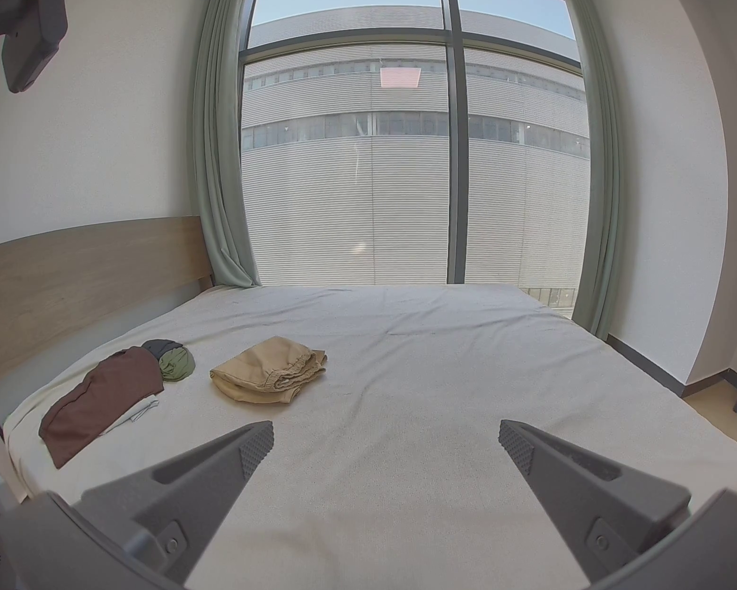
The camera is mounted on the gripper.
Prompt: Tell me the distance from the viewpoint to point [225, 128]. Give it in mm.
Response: About 1198 mm.

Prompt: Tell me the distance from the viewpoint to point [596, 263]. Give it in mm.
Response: About 1173 mm.

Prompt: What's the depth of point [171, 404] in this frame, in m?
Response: About 0.471 m.

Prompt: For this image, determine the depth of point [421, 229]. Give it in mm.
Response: About 1515 mm.

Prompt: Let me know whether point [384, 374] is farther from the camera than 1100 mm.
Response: No.

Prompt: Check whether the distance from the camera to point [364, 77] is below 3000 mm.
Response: Yes.

